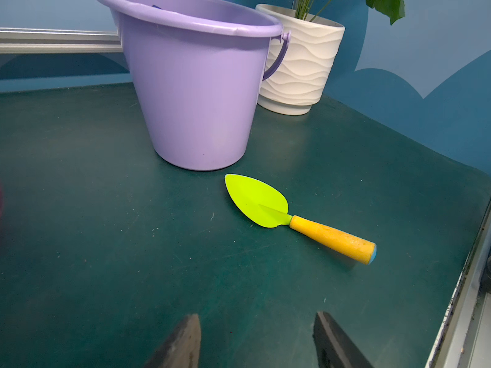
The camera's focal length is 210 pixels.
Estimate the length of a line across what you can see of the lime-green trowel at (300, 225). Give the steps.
True span ~ 19.0 cm
Edge pixels: (225, 183), (369, 263)
Span in pixels = sqrt((369 - 225)**2 + (263 - 183)**2) = 165 px
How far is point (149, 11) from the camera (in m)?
0.176
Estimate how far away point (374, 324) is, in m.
0.205
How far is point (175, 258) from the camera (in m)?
0.213
